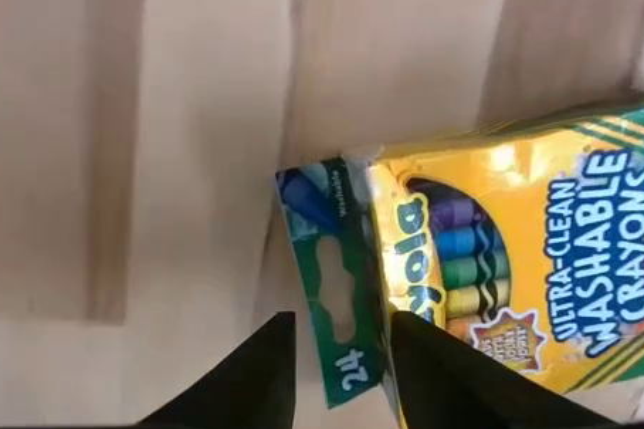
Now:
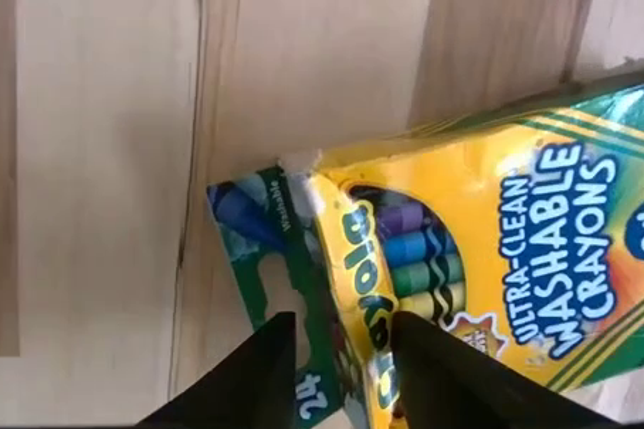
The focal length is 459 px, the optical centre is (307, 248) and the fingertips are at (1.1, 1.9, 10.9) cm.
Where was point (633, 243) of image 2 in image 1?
out of view
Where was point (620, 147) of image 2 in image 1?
out of view
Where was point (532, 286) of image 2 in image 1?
[574, 286]
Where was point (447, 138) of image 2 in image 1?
[499, 138]
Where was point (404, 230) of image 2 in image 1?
[456, 225]
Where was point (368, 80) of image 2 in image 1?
[441, 81]
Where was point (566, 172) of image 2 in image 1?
[612, 178]
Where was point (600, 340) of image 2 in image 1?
[636, 341]
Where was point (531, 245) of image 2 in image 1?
[575, 246]
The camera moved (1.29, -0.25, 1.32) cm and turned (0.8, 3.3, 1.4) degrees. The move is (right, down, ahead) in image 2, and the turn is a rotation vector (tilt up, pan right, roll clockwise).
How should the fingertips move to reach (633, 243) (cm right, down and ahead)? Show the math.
In image 1: out of view, so can't triangulate
Estimated depth ≈ 11.1 cm
Right of the camera = (x − centre x) × depth / focal length = (633 − 307) × 11.1 / 459 = 7.9 cm
Down from the camera = (y − centre y) × depth / focal length = (243 − 248) × 11.1 / 459 = -0.1 cm
Offset = (right, down, depth) − fingertips = (7.9, -0.1, 11.1) − (1.1, 1.9, 10.9) = (6.8, -2.0, 0.2) cm
Between the fingers? no
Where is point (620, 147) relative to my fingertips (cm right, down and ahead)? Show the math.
In image 1: out of view, so can't triangulate
Estimated depth ≈ 10.4 cm
Right of the camera = (x − centre x) × depth / focal length = (620 − 307) × 10.4 / 459 = 7.1 cm
Down from the camera = (y − centre y) × depth / focal length = (147 − 248) × 10.4 / 459 = -2.3 cm
Offset = (right, down, depth) − fingertips = (7.1, -2.3, 10.4) − (1.1, 1.9, 10.9) = (6.0, -4.2, -0.5) cm
Between the fingers? no
